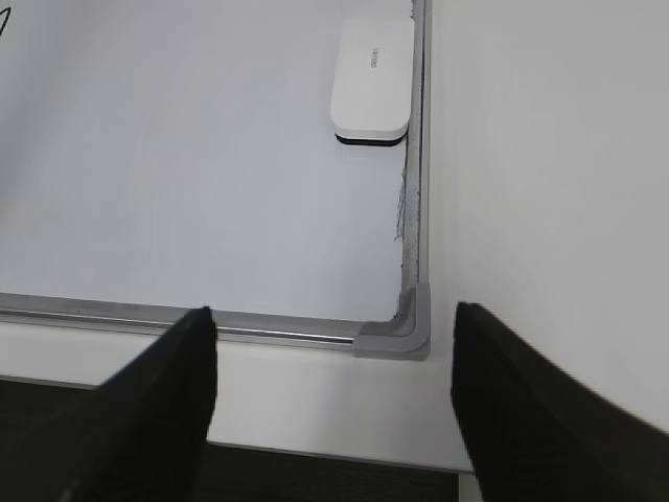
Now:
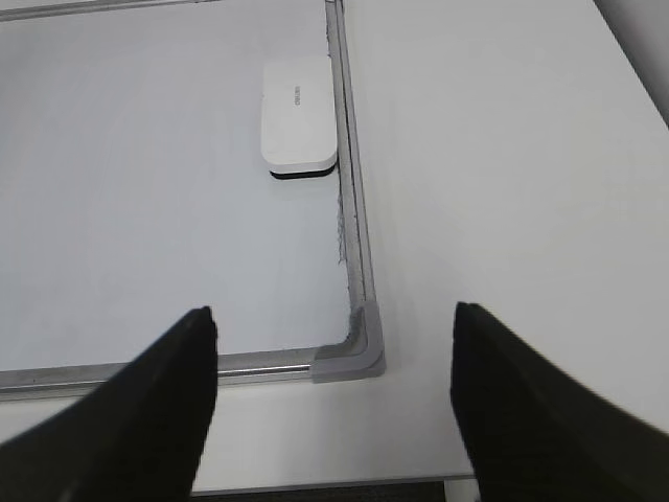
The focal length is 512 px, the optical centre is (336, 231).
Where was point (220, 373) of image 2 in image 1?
[263, 332]
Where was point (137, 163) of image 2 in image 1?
[205, 110]
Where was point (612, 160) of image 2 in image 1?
out of view
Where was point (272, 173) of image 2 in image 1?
[337, 136]
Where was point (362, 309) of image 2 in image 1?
[413, 290]
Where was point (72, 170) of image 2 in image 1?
[142, 110]
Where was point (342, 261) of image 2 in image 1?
[398, 238]
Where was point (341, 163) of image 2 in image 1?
[410, 135]
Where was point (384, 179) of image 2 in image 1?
[453, 157]
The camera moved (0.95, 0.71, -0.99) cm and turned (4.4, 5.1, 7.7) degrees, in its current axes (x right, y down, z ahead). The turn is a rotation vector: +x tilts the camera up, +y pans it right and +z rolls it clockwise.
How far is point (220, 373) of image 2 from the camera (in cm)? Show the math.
Match in image 1: (263, 332)
Lens distortion: small
Without the rotation = (263, 332) rotated by (-4.4, -5.1, -7.7) degrees = (232, 388)
Parallax in y = 388 - 373 = 15 px
Pixels from centre = 388 - 231 = 157 px
Depth = (focal length * move down - pixels from centre * move ahead) / parallax = (512 * 0.71 - 157 * (-0.99)) / 15 = (363.52 - (-155.43)) / 15 = 518.95 / 15 = 34.6 cm
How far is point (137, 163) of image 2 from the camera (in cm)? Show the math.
Match in image 1: (205, 110)
Lens distortion: small
Without the rotation = (205, 110) rotated by (-4.4, -5.1, -7.7) degrees = (145, 170)
Parallax in x = 145 - 137 = 8 px, too small to triangulate
Depth by eye: about 45.5 cm
